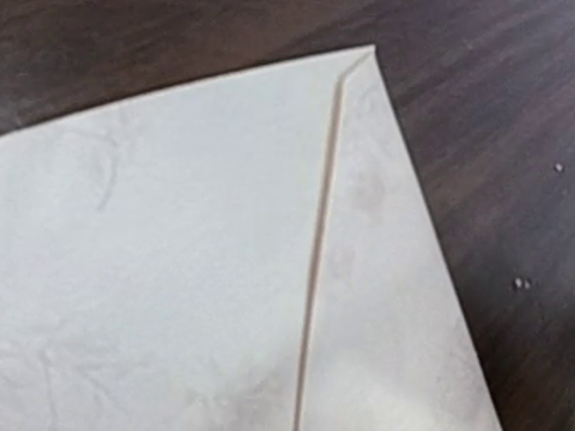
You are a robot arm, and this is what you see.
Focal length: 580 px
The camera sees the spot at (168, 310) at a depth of 85 millimetres.
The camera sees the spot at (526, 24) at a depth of 173 millimetres.
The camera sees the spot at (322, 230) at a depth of 106 millimetres.
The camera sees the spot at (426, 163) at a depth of 129 millimetres.
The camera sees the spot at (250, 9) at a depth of 105 millimetres.
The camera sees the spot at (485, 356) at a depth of 132 millimetres.
